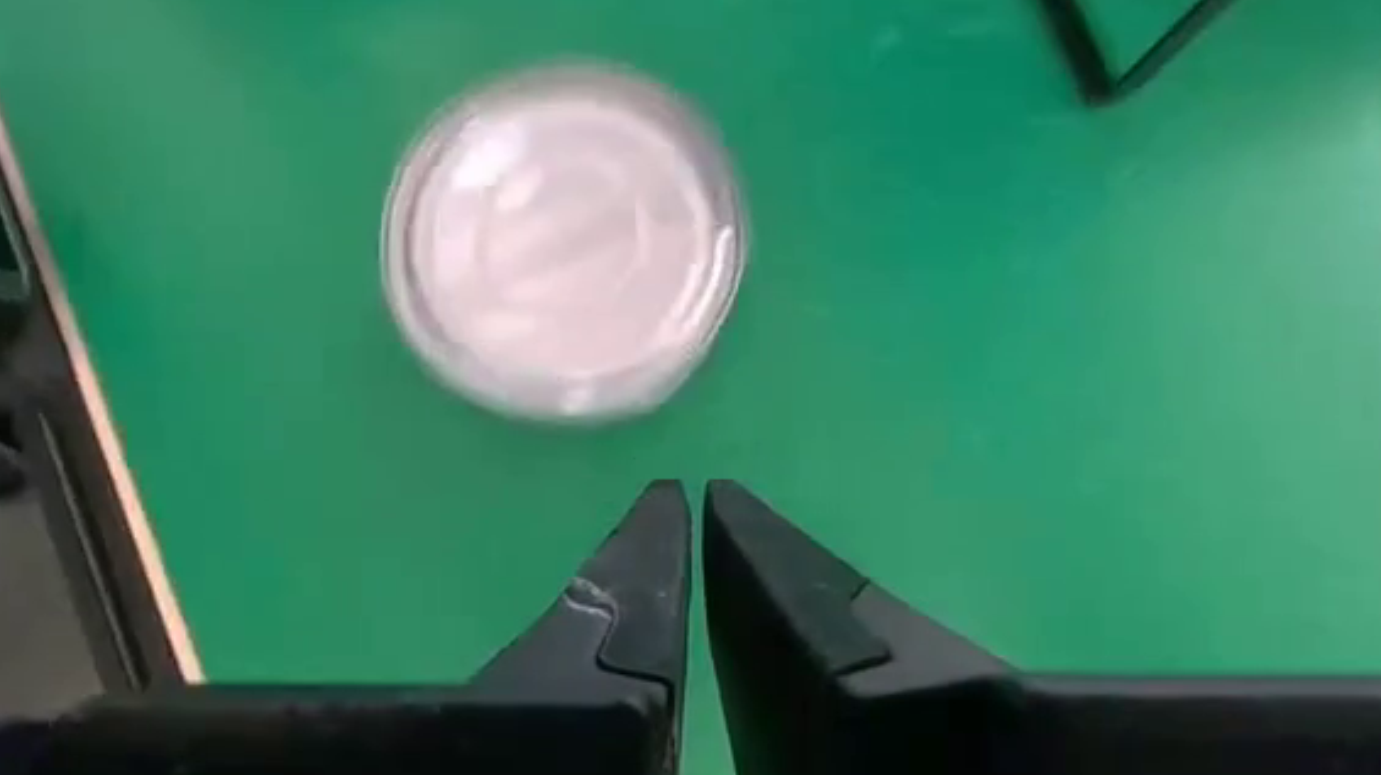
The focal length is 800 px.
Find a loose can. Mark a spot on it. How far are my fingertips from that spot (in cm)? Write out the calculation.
Where the fingertips would meet: at (713, 529), depth ≈ 10.9 cm
Loose can: at (563, 240), depth ≈ 21.9 cm
Ahead = object depth − fingertip depth = 21.9 − 10.9 = 11.0 cm
Right of the fingertips ≈ -3.1 cm
Down from the fingertips ≈ -6.1 cm
Distance = √(ahead² + right² + down²) = √(11.0² + (-3.1)² + (-6.1)²) = 13.0 cm
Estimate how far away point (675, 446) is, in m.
0.21
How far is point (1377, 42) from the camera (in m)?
0.22
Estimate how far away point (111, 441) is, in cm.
21.9
